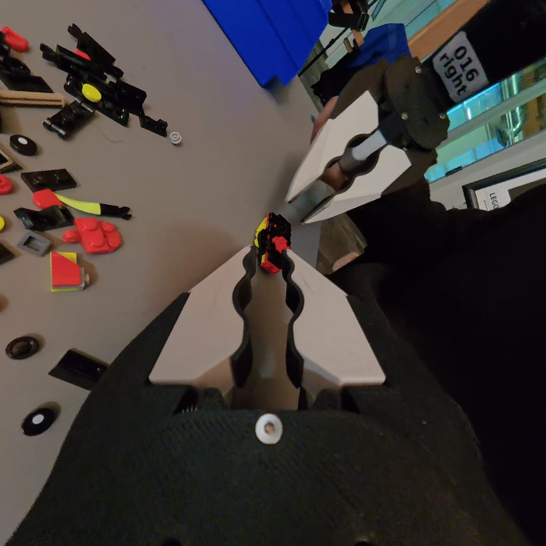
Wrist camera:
Question: Compute the depth of the surface at (x=217, y=171) in camera coordinates. Roughly is fine.
Answer: 7 in

Question: Compute the depth of the surface at (x=464, y=380) in camera coordinates. Roughly is fine.
Answer: 7 in

Question: Compute the depth of the surface at (x=478, y=373) in camera coordinates. Roughly is fine.
Answer: 7 in

Question: Compute the depth of the surface at (x=234, y=102) in camera coordinates. Roughly is fine.
Answer: 10 in

Question: Compute the depth of the surface at (x=341, y=370) in camera coordinates. Roughly is fine.
Answer: 3 in

Question: Compute the depth of the surface at (x=250, y=33) in camera coordinates. Roughly is fine.
Answer: 11 in

Question: what's the real distance the surface at (x=464, y=380) to the surface at (x=234, y=102)
Roughly is fine.
Answer: 13 in

